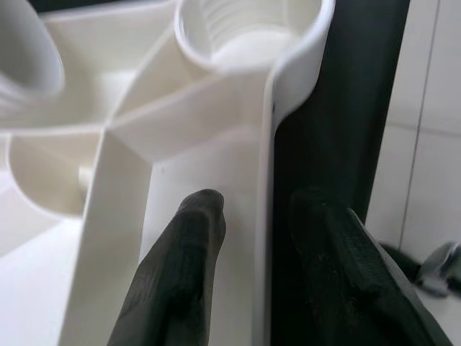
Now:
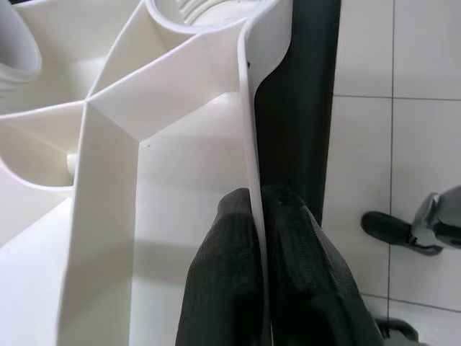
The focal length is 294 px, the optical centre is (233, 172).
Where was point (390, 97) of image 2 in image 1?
[416, 130]
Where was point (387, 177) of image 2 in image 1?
[402, 210]
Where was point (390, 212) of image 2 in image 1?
[400, 246]
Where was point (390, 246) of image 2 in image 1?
hidden
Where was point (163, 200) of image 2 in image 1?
hidden
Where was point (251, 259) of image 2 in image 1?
on the gripper
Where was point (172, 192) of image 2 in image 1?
hidden
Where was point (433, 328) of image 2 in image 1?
out of view
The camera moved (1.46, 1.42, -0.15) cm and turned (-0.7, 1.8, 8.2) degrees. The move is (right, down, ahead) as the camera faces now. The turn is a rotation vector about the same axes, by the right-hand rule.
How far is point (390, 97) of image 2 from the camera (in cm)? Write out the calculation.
In image 1: (416, 130)
Lens distortion: small
Corrected for the turn = (416, 130) rotated by (0.7, -1.8, -8.2) degrees = (396, 103)
Disparity in x = 396 − 390 = 6 px, too small to triangulate
Estimated depth ≈ 84.9 cm
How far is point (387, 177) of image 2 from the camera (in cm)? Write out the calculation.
In image 1: (402, 210)
Lens distortion: small
Corrected for the turn = (402, 210) rotated by (0.7, -1.8, -8.2) degrees = (393, 182)
Disparity in x = 393 − 387 = 6 px, too small to triangulate
Estimated depth ≈ 78.4 cm
